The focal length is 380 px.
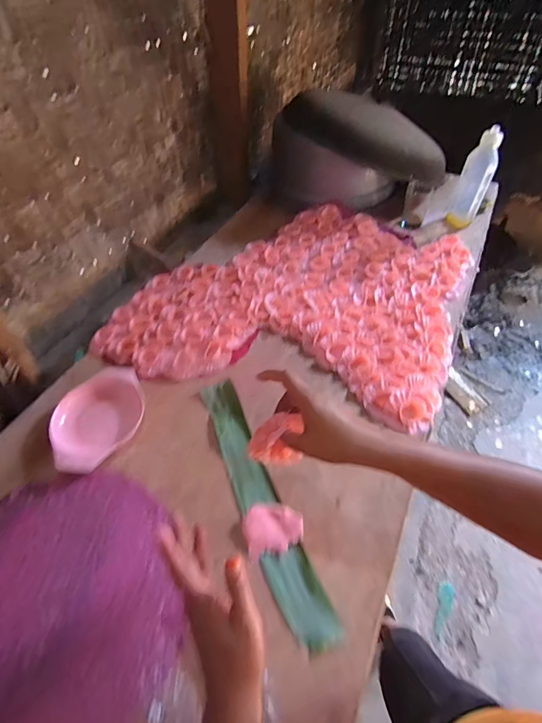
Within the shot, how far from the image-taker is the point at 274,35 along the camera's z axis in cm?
120.5

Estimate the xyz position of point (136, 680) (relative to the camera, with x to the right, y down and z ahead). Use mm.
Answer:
(-151, 358, 422)

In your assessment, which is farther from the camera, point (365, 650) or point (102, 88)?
point (102, 88)

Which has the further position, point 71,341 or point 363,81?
point 363,81

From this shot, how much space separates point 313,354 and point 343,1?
1.697m

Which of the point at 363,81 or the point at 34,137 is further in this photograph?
the point at 363,81

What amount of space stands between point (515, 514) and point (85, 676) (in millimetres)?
495

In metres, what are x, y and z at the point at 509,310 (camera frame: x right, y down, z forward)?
(1.359, -0.289, 2.135)

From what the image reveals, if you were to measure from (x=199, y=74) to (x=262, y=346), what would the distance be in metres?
0.796

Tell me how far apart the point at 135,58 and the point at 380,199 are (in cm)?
68.1

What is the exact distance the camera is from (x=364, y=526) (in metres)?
0.521

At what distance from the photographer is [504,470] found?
0.357m

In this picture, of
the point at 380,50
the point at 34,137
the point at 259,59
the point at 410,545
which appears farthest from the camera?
the point at 380,50

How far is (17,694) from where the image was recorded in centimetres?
41.4

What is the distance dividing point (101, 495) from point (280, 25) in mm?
1457

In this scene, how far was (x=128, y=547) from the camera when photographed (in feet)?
1.694

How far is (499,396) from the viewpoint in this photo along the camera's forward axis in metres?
1.827

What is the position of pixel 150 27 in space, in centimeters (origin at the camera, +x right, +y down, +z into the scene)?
(-26.1, -72.4, 81.4)

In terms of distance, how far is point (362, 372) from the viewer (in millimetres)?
688

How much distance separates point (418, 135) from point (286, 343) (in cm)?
81.9

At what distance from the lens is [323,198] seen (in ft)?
3.553

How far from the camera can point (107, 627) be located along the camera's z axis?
455mm

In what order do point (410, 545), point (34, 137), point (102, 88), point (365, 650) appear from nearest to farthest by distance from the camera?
point (365, 650), point (34, 137), point (102, 88), point (410, 545)
